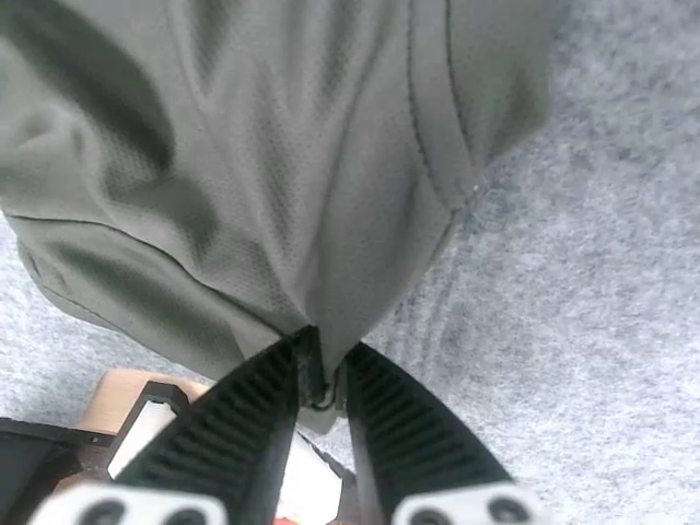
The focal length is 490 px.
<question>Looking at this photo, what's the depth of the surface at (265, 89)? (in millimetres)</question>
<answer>111</answer>
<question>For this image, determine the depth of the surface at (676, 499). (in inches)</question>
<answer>7.9</answer>
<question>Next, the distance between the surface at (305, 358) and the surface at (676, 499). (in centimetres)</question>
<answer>17.8</answer>
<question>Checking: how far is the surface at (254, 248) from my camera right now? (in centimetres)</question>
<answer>13.8</answer>
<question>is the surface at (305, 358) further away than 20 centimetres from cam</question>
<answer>no</answer>
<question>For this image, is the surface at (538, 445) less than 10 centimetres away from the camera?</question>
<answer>no</answer>
